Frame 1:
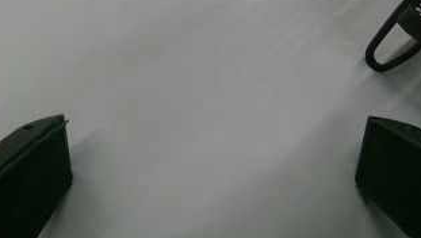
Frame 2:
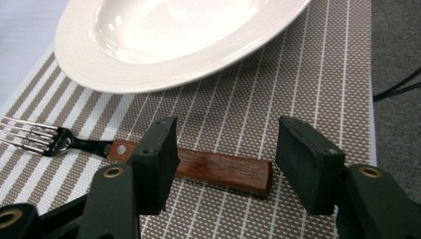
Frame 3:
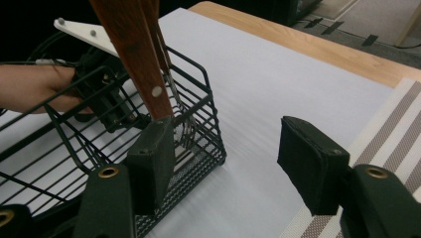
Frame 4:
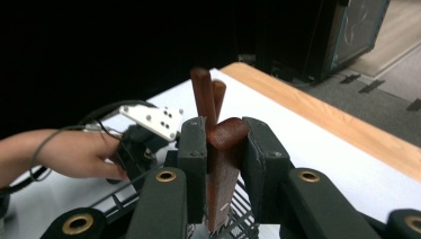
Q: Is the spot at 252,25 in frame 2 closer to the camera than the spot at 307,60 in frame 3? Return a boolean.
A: true
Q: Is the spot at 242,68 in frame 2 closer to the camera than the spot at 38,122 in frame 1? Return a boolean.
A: false
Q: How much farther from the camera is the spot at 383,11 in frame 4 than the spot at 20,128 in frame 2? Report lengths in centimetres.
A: 150.4 centimetres
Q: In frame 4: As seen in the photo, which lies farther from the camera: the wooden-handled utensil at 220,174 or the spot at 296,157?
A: the spot at 296,157
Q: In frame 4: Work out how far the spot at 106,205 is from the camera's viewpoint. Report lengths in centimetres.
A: 36.2 centimetres
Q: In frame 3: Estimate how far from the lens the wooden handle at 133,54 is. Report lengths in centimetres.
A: 9.1 centimetres
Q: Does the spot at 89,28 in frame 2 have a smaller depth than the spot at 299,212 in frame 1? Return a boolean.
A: false
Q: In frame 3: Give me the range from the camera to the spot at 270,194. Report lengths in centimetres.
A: 23.4 centimetres
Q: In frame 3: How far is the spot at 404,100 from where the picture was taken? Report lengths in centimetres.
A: 28.3 centimetres
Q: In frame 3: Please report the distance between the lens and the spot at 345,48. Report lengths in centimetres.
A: 39.6 centimetres
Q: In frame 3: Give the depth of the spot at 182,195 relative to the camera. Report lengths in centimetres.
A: 21.9 centimetres
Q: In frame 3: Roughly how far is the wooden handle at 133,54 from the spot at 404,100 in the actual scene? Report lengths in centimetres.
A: 34.8 centimetres
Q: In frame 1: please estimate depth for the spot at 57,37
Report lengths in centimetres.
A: 11.3 centimetres
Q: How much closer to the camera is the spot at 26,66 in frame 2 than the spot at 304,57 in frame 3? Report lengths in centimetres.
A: 12.7 centimetres
